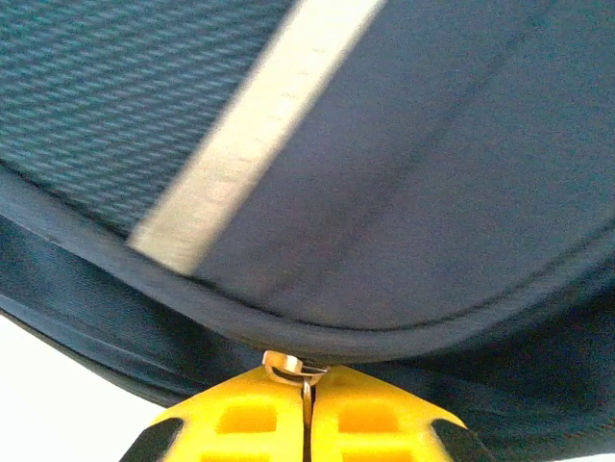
### Depth reading at the student bag at (404, 173)?
Approximately 0.06 m

### Could you estimate how far the spot at pixel (58, 203) is from the camera?
Approximately 0.06 m

### Please compare the spot at pixel (402, 131) and the spot at pixel (145, 353) and say which is nearer to the camera.
The spot at pixel (402, 131)

### Depth reading at the spot at pixel (315, 379)?
Approximately 0.08 m

### Say which is more distant from the camera: the spot at pixel (223, 350) or the spot at pixel (445, 275).
The spot at pixel (223, 350)

### i need the depth for the spot at pixel (473, 186)
Approximately 0.06 m

### Tell me the distance between the spot at pixel (145, 353) and the student bag at (404, 173).
Approximately 0.09 m

### For the log: distance between the spot at pixel (58, 203) and the spot at pixel (402, 131)?
Approximately 0.06 m

